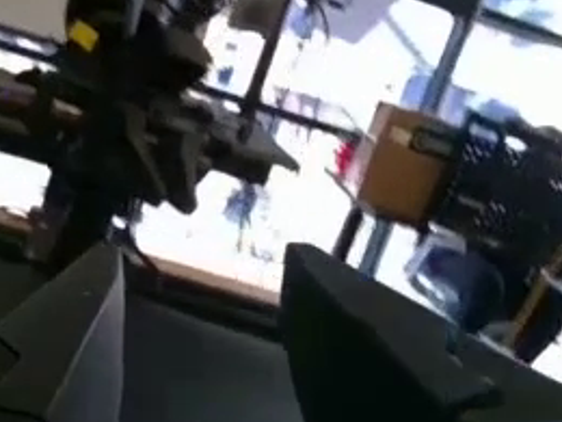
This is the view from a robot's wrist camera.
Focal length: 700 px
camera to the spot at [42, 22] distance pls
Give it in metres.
3.03 meters.
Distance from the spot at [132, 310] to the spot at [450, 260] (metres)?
2.78 meters.
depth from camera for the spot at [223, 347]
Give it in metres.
0.77 meters.
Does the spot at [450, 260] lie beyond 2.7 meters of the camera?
Yes.
